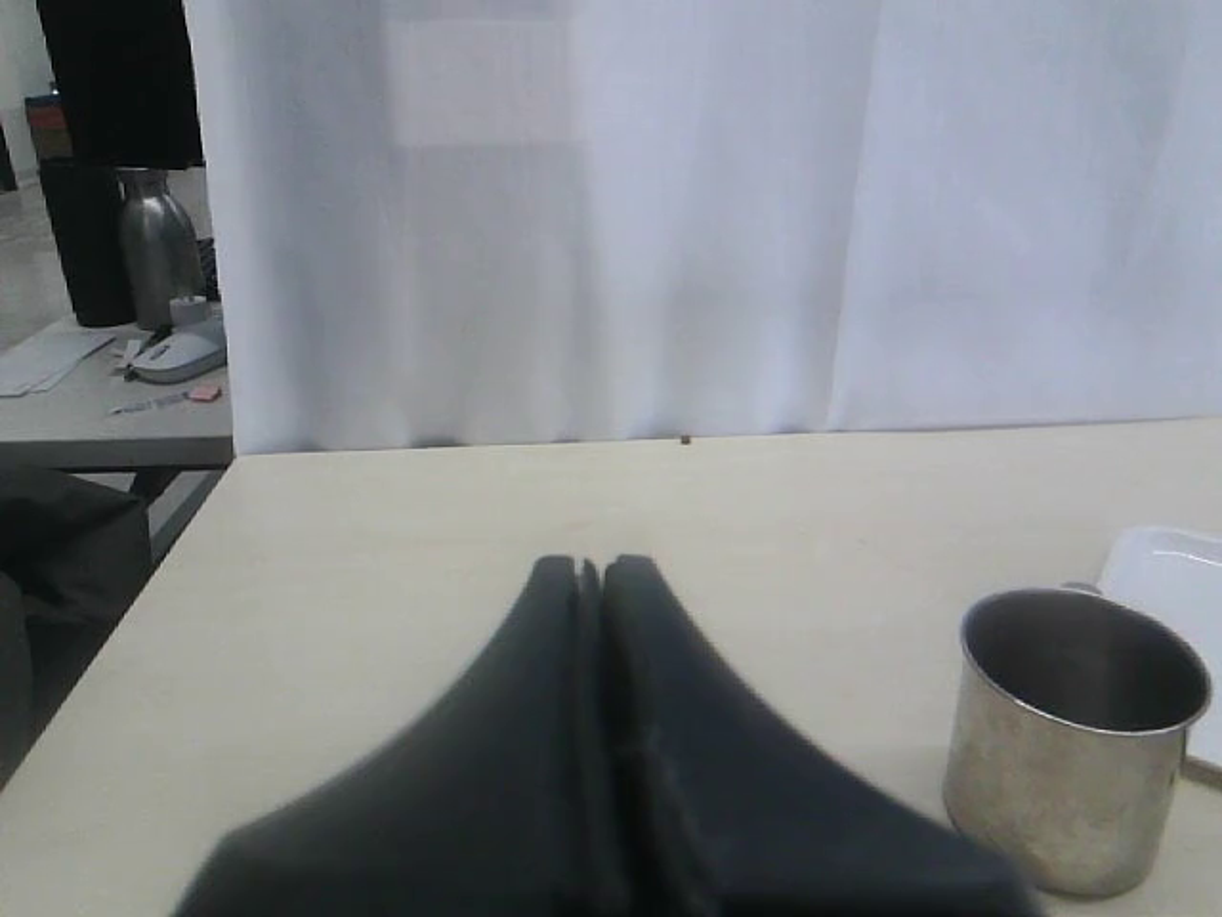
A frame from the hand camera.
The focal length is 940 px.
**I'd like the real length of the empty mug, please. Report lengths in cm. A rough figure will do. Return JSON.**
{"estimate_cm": 10}

